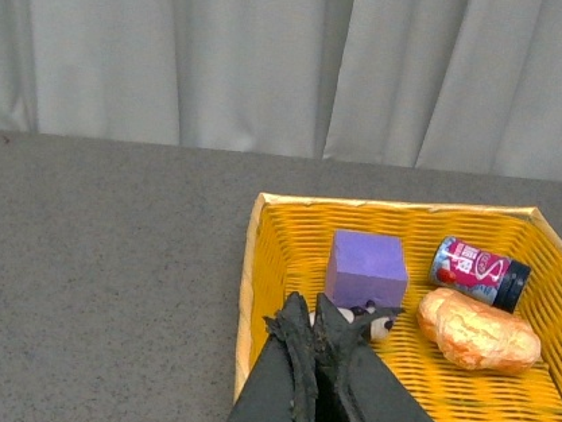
1. Of the spot at pixel (252, 122) and the spot at pixel (496, 224), which lies nearer to the camera?
When the spot at pixel (252, 122) and the spot at pixel (496, 224) are compared by distance to the camera, the closer is the spot at pixel (496, 224).
2. I'd like to know which is nearer the camera: the spot at pixel (503, 382) or the spot at pixel (247, 371).
Of the two, the spot at pixel (503, 382) and the spot at pixel (247, 371), the one nearest the camera is the spot at pixel (247, 371).
3. What distance separates the spot at pixel (475, 107) from the spot at pixel (496, 224)? Roughly is fine.
The real-world distance between the spot at pixel (475, 107) and the spot at pixel (496, 224) is approximately 20 cm.
4. Which is nearest the camera out of the spot at pixel (475, 107) and the spot at pixel (299, 309)?
Between the spot at pixel (299, 309) and the spot at pixel (475, 107), the nearer to the camera turns out to be the spot at pixel (299, 309).
5. How far is the spot at pixel (244, 20) from where the picture was taken? Roughly is fine.
The camera sees the spot at pixel (244, 20) at a depth of 65 cm.
6. Report the point-to-point distance between the spot at pixel (247, 371) and the spot at pixel (252, 122). Roughly is fine.
The distance separating the spot at pixel (247, 371) and the spot at pixel (252, 122) is roughly 43 cm.
